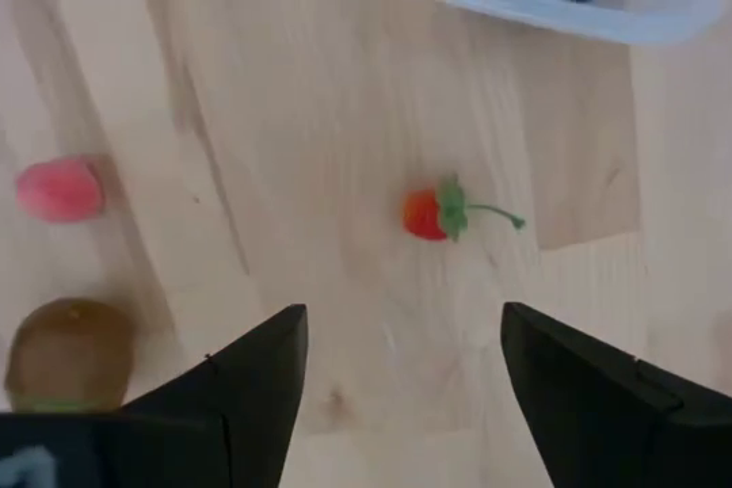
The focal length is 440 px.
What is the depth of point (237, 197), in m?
0.21
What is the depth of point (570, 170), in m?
0.20
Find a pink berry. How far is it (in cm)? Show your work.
Position in the image: (58, 187)
Endpoints: (52, 160), (67, 222)
Size in the image = sqrt((67 - 52)**2 + (222 - 160)**2) = 64 px
Physical size ~ 2.8 cm
Depth = focal length * physical size / size in the image = 440 * 2.8 / 64 = 19.2 cm
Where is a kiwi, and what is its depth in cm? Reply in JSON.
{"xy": [68, 354], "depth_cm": 19.1}
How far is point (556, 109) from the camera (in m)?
0.19
